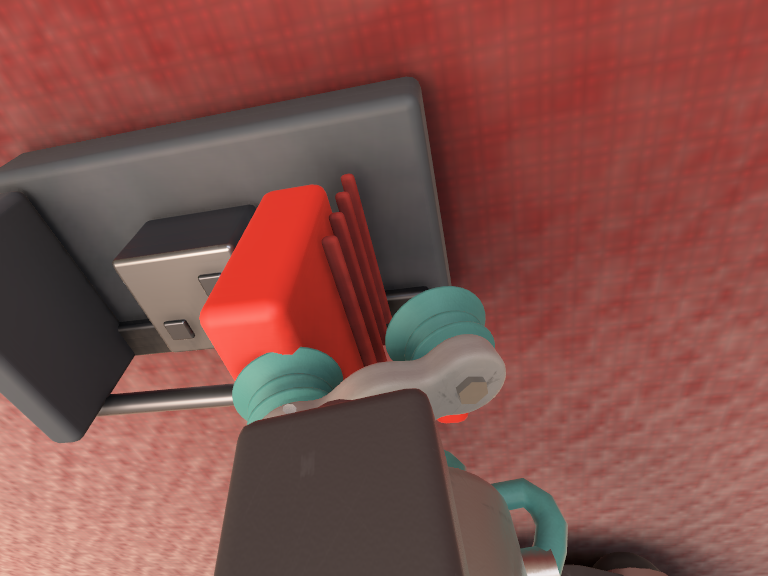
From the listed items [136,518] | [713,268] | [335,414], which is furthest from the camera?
[136,518]

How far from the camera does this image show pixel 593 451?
40.1cm

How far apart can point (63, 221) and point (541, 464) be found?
1.295 ft

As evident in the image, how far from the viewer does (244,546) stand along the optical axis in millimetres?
62

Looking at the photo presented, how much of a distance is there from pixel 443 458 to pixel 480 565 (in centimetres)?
2.1

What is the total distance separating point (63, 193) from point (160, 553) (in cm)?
53.8

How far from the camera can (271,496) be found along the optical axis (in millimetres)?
67

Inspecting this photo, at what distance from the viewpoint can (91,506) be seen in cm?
53.1

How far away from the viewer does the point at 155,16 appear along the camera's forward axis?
0.216 metres

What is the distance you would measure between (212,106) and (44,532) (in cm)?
61.3

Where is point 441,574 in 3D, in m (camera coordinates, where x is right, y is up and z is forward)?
(0.007, -0.033, 0.055)

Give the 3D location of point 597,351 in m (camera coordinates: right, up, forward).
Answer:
(0.146, -0.043, 0.328)

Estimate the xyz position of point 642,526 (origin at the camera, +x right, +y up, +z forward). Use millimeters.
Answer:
(255, -235, 475)

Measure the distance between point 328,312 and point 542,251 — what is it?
16.3cm

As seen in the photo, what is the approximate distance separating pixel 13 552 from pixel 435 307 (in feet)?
2.565

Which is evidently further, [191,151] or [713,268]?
[713,268]

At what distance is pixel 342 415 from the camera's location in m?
0.074

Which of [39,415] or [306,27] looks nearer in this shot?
[306,27]

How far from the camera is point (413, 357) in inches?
5.23

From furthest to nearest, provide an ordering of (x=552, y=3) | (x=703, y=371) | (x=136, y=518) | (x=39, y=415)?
(x=136, y=518) > (x=703, y=371) > (x=39, y=415) > (x=552, y=3)

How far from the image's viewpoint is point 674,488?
428 mm

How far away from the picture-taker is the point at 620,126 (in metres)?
0.232

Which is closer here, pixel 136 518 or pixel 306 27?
pixel 306 27
